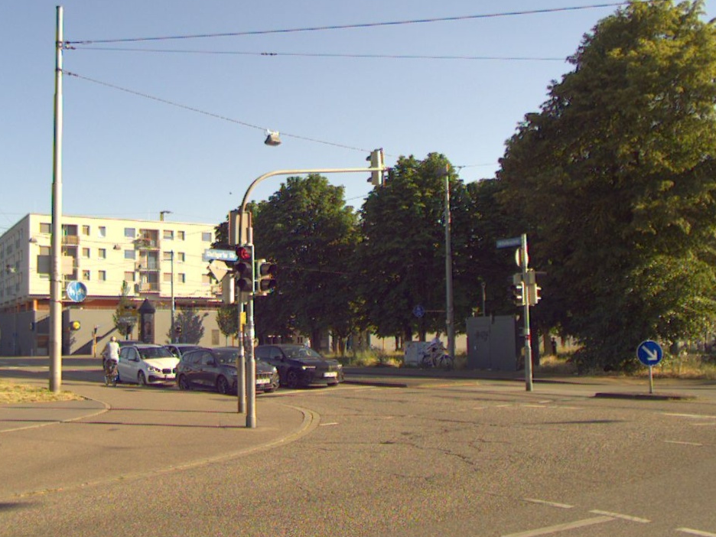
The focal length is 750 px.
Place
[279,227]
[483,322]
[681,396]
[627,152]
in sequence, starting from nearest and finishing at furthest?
[681,396], [627,152], [483,322], [279,227]

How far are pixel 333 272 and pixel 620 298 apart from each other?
2425 centimetres

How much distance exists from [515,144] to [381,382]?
1564 cm

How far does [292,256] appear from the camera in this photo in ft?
180

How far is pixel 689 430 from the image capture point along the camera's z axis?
1188 centimetres

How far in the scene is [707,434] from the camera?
11.4m

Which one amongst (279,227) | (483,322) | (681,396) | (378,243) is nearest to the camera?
(681,396)

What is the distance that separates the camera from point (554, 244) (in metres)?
36.9

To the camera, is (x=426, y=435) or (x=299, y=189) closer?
(x=426, y=435)

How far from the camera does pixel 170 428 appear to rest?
12157 mm

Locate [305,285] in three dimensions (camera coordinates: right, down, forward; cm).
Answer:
(-404, 128, 5741)

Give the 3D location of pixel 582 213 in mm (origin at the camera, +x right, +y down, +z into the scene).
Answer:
(10159, -2418, 37614)

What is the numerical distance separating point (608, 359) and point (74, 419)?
90.3ft

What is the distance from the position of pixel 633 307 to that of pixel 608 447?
26.5 m

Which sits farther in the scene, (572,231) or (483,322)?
(483,322)

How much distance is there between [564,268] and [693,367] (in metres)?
7.09

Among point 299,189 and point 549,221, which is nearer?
point 549,221

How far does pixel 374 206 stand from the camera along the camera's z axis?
168 ft

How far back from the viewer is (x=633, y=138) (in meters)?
33.8

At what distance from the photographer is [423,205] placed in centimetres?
5033

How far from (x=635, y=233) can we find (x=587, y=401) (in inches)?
802

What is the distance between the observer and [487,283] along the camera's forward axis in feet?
170

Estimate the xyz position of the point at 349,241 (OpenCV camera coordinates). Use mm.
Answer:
(-713, -1872, 55495)
